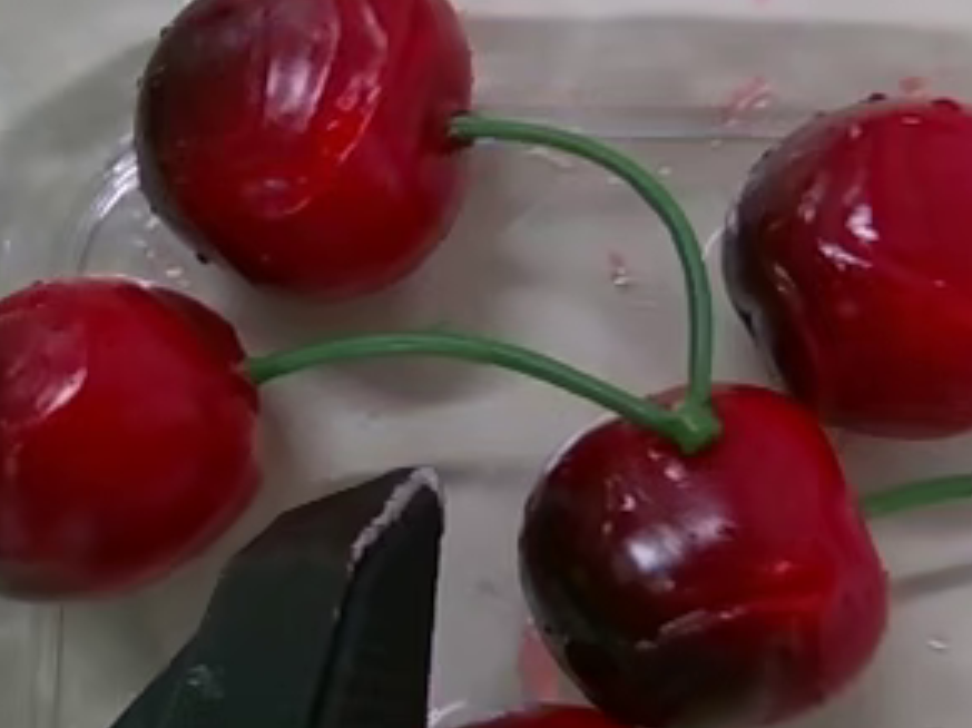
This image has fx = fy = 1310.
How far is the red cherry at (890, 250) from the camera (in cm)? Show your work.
Actual size ≈ 3.0 cm
Opposite edges: (890, 101), (890, 435)
Size in the image = 435 − 101 = 334 px
Distance = focal length × actual size / size in the image = 1310 × 3.0 / 334 = 11.8 cm
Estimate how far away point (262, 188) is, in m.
0.113
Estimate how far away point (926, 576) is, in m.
0.126
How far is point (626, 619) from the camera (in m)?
0.110
